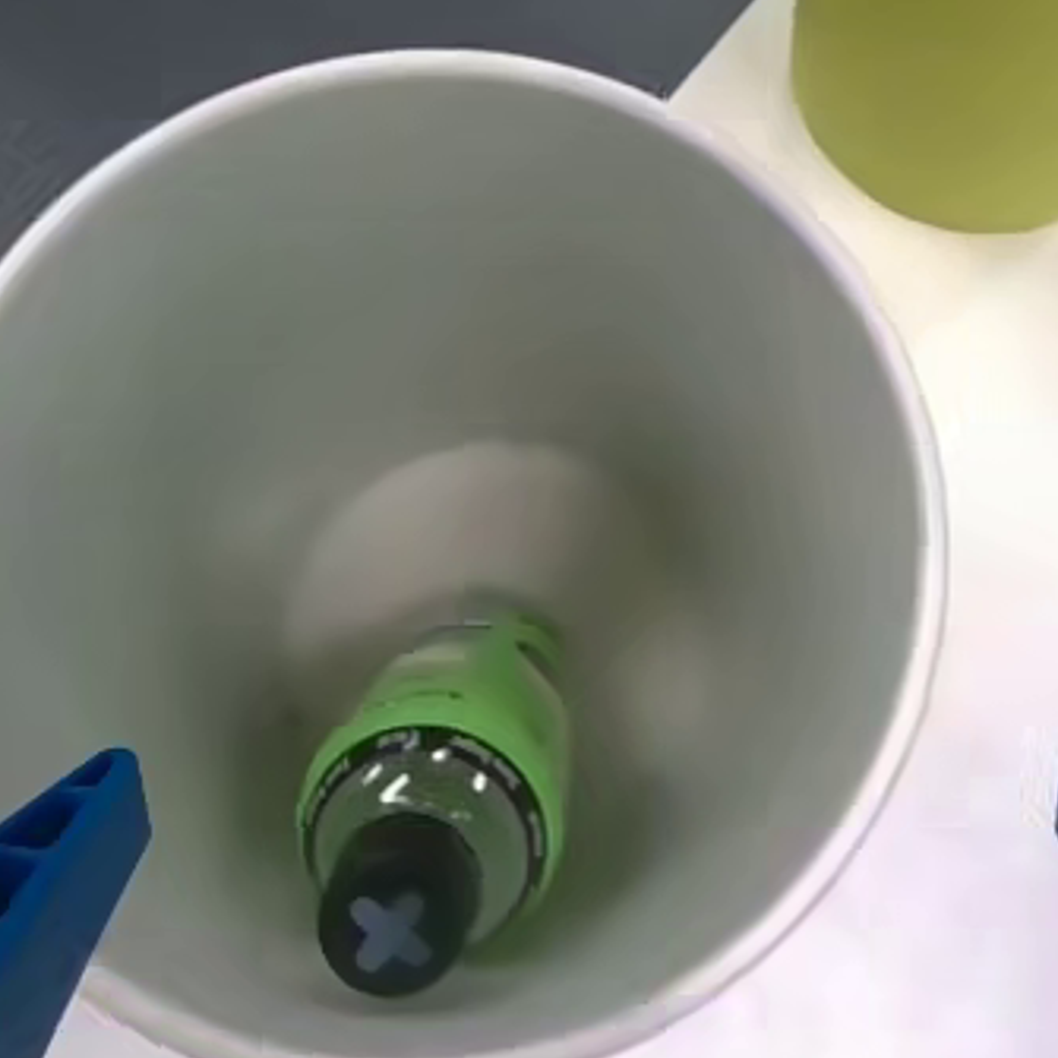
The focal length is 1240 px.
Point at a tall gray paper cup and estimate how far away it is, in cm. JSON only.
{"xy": [649, 298], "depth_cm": 33.4}
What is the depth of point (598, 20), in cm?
143.3
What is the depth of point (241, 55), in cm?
140.8
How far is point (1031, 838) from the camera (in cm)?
44.7
